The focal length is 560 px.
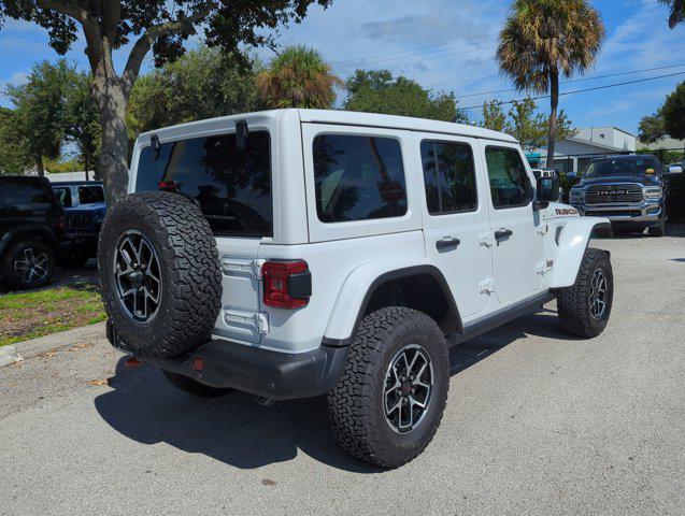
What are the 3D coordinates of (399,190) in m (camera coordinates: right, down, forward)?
(0.35, -0.41, 3.41)

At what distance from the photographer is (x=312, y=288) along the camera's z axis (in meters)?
2.81

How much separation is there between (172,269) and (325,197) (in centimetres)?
87

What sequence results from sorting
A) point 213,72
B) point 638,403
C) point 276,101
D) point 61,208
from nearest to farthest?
1. point 638,403
2. point 61,208
3. point 276,101
4. point 213,72

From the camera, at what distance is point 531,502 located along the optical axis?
2.81 meters

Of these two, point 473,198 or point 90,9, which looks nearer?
point 473,198

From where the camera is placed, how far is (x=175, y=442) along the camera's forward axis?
12.0 feet

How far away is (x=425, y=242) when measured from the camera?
3496 millimetres

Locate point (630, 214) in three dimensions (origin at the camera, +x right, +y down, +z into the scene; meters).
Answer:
(6.73, -1.02, 13.13)

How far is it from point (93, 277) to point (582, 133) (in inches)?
2457

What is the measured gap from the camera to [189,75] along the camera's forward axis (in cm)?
2525

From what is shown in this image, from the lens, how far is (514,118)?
95.1ft

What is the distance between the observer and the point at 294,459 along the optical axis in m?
3.36

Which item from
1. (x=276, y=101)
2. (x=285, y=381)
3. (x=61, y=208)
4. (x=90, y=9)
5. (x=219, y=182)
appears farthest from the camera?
(x=276, y=101)

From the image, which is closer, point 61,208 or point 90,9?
point 90,9

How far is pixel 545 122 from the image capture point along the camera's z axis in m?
29.1

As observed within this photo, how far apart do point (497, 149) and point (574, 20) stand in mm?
15472

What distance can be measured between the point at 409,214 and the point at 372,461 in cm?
144

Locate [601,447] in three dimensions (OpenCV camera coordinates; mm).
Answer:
(1532, 1122, 3326)

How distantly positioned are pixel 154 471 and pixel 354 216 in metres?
1.88

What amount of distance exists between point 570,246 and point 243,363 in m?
3.55

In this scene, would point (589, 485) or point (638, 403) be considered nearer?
point (589, 485)

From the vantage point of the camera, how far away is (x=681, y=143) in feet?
203
